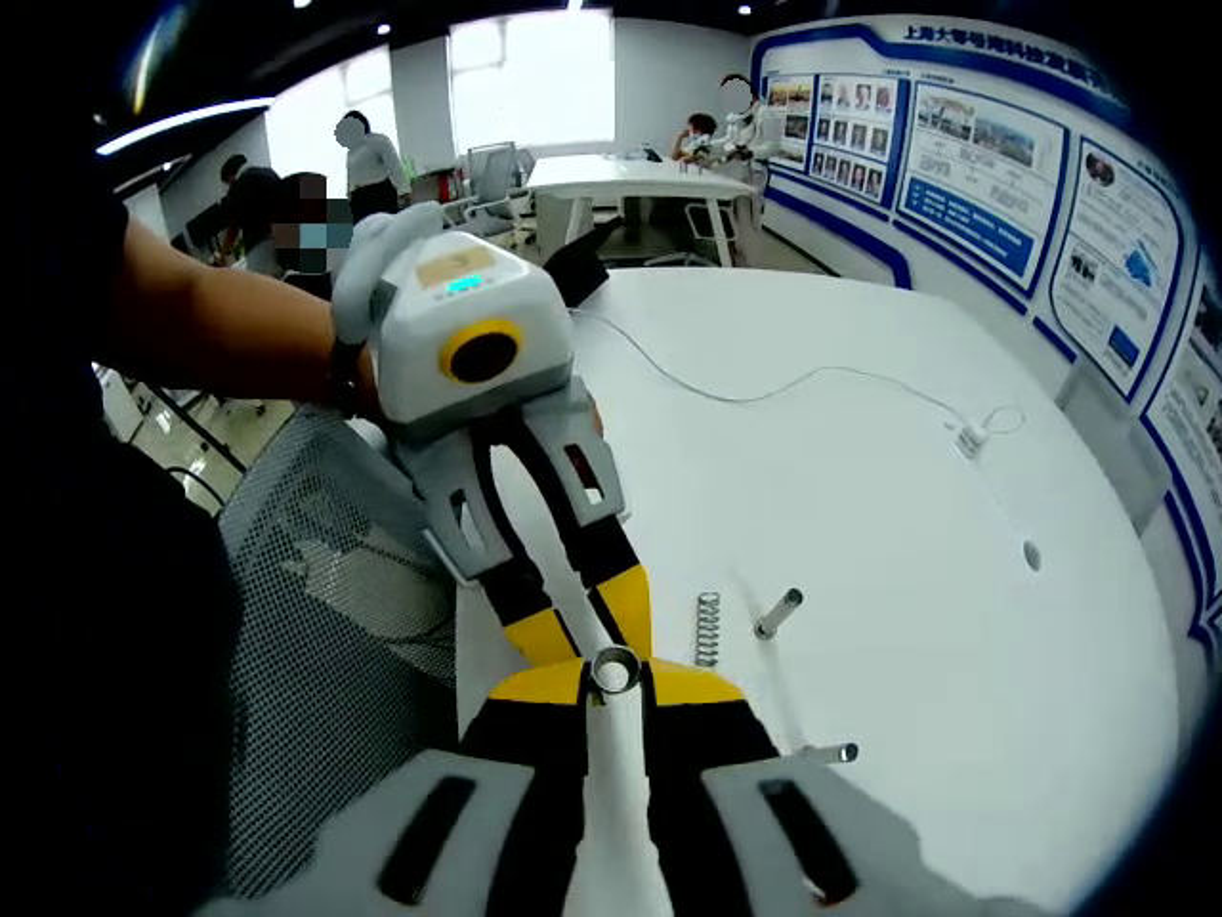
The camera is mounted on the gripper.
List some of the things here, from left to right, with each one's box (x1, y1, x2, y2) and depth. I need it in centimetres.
- gray mesh chair: [443, 143, 519, 239]; 198.6 cm
- white table: [527, 155, 754, 267]; 162.4 cm
- gray mesh chair: [643, 203, 737, 267]; 195.5 cm
- metal spring: [695, 592, 722, 667]; 25.6 cm

